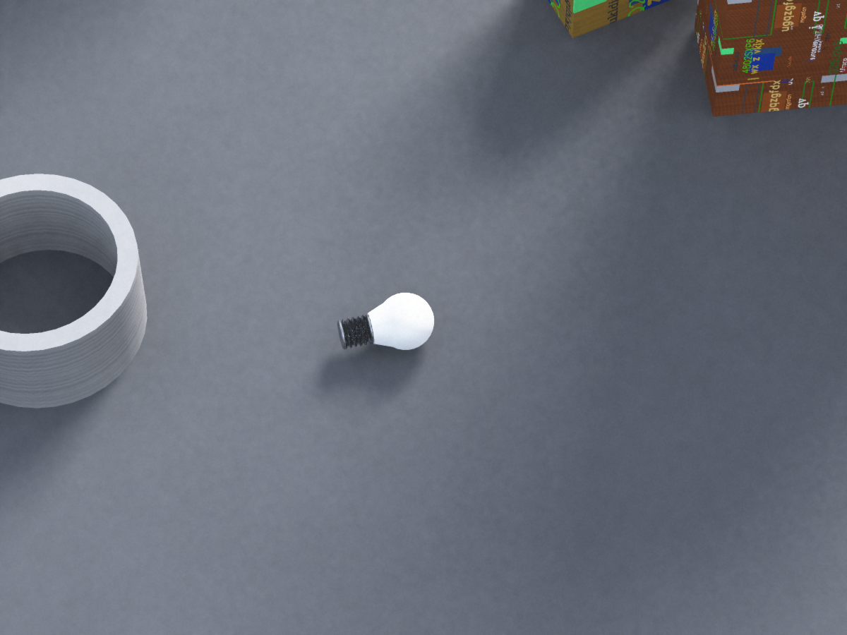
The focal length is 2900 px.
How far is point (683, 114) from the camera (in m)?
1.38
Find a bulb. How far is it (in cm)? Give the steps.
Location: (390, 324)
Opposite edges: (337, 321), (433, 321)
Size in the image = 433 − 337 = 96 px
Physical size ≈ 4.3 cm
Depth = focal length × physical size / size in the image = 2900 × 4.3 / 96 = 129.9 cm
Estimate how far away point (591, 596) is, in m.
1.24
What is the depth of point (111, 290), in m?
1.27
